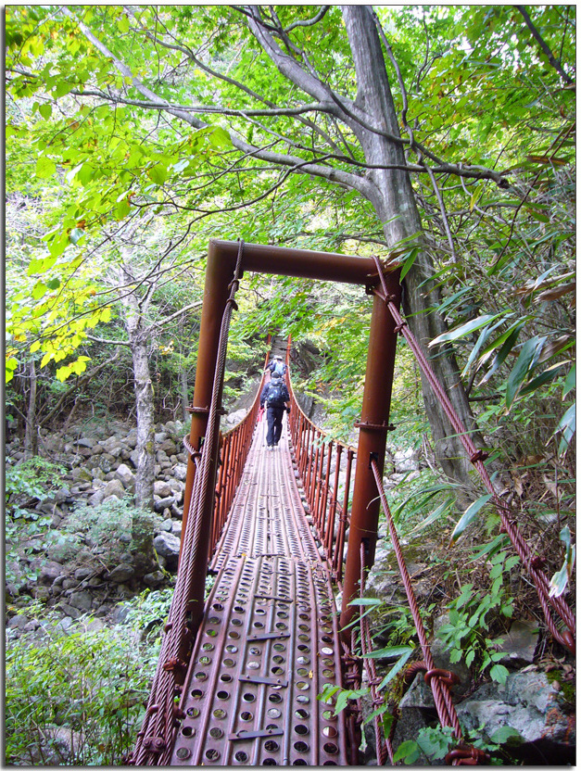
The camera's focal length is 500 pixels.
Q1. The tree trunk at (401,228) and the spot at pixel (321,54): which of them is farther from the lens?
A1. The spot at pixel (321,54).

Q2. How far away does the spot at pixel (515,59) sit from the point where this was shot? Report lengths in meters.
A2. 4.530 m.

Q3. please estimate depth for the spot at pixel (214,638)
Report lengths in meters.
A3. 3.123 m.

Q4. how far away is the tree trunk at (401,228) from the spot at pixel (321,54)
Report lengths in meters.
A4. 2.561 m.

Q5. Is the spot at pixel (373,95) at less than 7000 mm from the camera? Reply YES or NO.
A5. YES.

